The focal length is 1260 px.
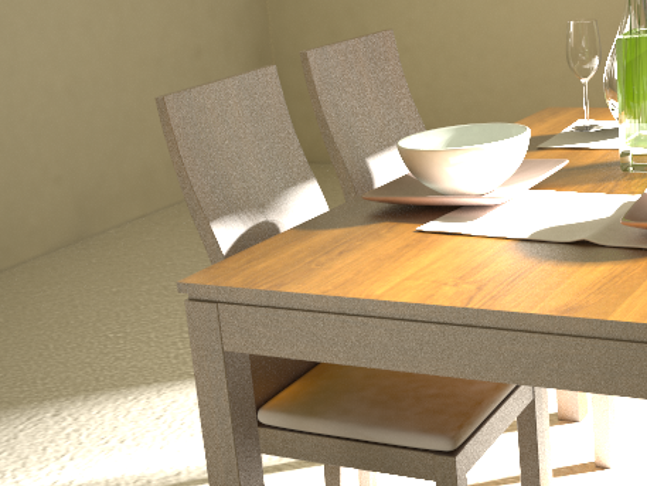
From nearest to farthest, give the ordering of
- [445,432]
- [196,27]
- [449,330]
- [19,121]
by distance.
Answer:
[449,330] → [445,432] → [19,121] → [196,27]

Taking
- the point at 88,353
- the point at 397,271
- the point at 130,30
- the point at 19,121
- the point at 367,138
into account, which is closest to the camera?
the point at 397,271

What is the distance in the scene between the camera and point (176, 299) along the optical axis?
4.50m

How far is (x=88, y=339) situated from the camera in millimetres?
4180

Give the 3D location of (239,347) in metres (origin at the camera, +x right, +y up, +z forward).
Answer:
(-0.12, -0.15, 1.84)

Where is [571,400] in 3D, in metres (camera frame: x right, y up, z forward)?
(0.62, -0.39, 3.11)

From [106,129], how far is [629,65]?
3.67 meters

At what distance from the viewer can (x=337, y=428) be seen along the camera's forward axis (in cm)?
211

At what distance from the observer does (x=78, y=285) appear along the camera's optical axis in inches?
189

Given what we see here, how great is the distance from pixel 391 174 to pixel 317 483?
76 cm

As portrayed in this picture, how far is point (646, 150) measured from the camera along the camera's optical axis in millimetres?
2212

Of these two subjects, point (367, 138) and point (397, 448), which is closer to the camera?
point (397, 448)

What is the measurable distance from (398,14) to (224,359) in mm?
4424

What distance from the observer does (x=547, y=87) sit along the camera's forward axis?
5.75 m

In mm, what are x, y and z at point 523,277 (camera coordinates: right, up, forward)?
(274, -47, 1708)

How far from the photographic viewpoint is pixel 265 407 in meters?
2.21

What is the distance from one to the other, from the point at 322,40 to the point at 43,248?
1.86 meters

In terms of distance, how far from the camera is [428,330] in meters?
1.66

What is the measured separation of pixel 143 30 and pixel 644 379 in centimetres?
450

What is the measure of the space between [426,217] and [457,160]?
0.35ft

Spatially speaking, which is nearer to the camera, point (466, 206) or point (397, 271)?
point (397, 271)

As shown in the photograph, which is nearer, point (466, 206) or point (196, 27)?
point (466, 206)

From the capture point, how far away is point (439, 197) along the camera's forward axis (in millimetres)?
2056
